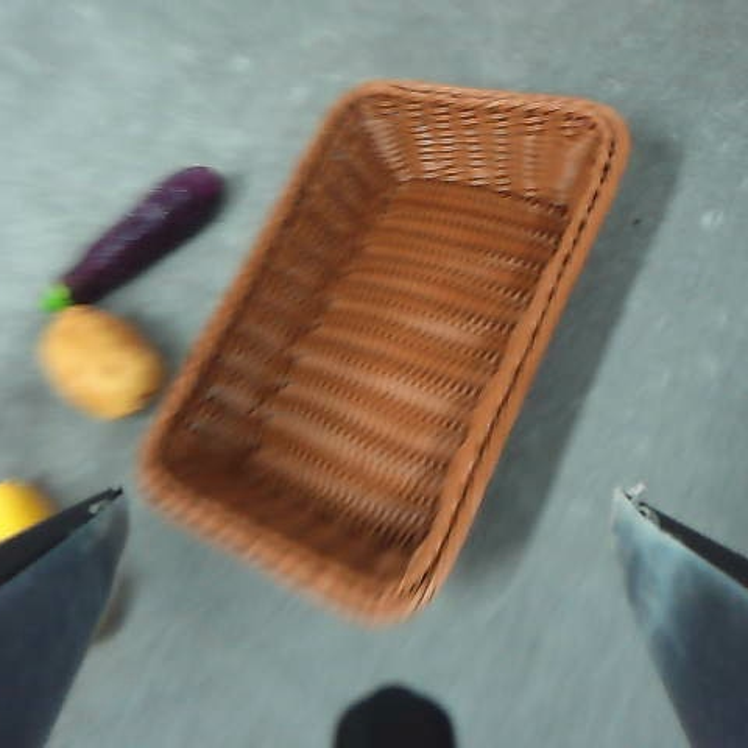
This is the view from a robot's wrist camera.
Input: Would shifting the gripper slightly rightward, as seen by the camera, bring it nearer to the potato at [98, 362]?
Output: no
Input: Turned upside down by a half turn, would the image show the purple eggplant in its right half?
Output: yes
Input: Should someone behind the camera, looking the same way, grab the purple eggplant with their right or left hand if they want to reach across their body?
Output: right
